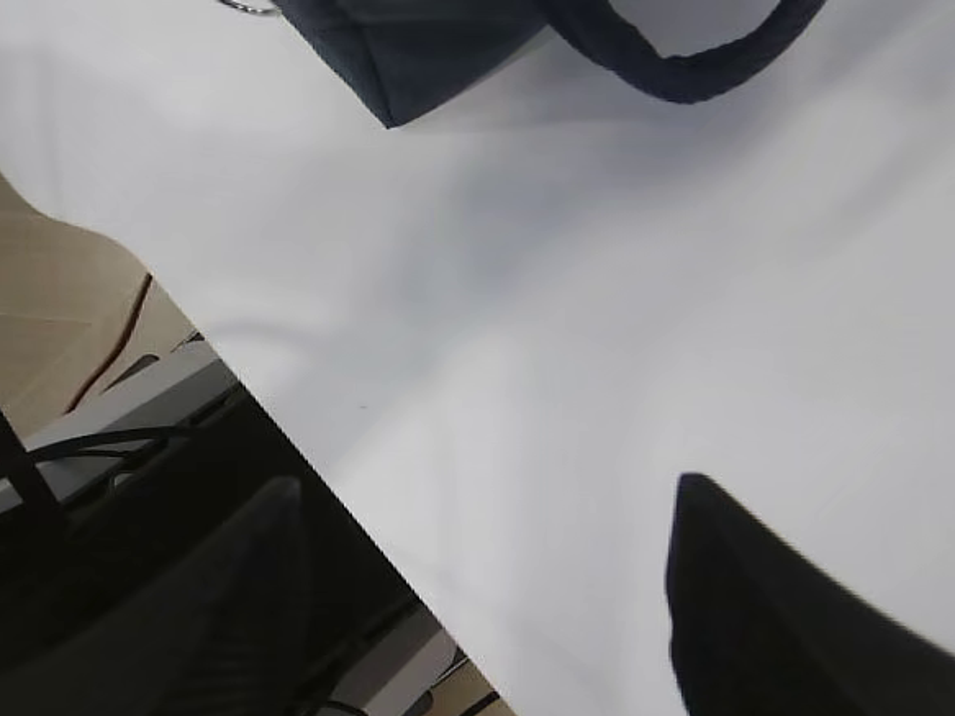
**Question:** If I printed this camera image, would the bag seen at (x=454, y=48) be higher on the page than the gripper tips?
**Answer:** Yes.

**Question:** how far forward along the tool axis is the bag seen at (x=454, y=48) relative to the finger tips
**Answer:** Approximately 194 millimeters.

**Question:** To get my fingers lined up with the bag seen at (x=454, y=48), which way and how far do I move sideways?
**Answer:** Estimate: 5 millimeters to the left.

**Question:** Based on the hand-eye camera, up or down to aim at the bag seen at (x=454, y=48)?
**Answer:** That's a move up.

